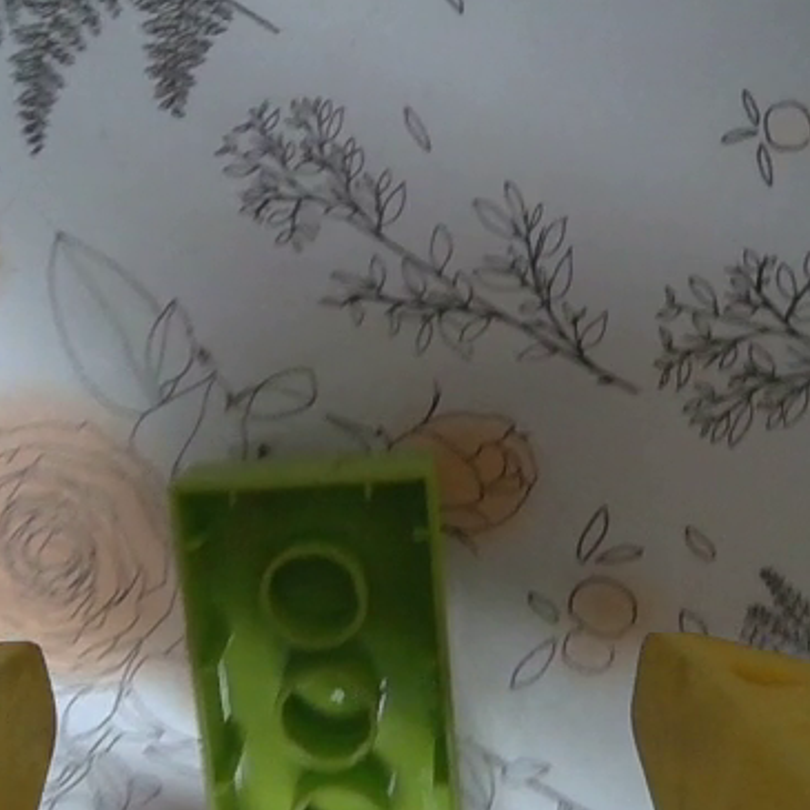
Q: Say how the jaws should travel, in their own frame, to arrive at the light green lego near (322,693). Use inches. Use a full sentence.
A: The three-part move needed to put the fingertips on the light green lego near (322,693) is 0.1 inches left, 0.5 inches down and 0.4 inches forward.
